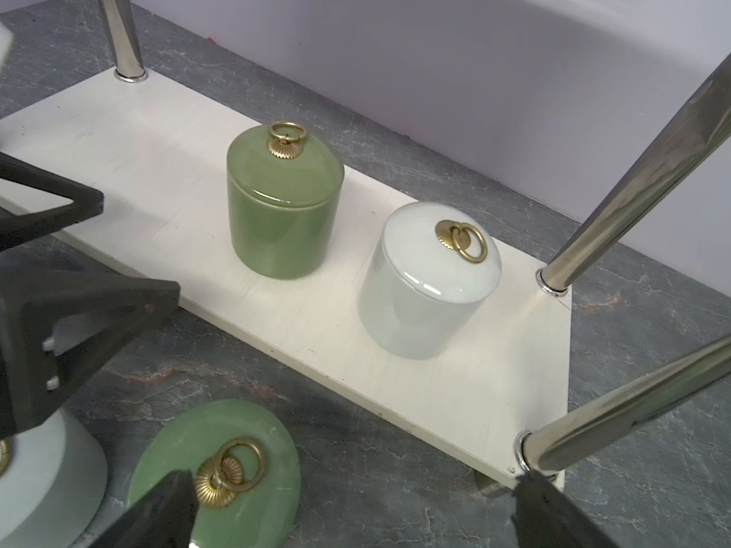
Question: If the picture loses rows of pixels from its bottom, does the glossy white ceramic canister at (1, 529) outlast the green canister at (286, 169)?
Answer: no

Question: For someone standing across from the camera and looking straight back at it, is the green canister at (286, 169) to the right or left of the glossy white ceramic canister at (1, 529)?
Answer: left

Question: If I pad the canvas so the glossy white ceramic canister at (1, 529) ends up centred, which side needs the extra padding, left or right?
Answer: left

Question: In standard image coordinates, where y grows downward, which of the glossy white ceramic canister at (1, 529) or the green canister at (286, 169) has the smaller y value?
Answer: the green canister

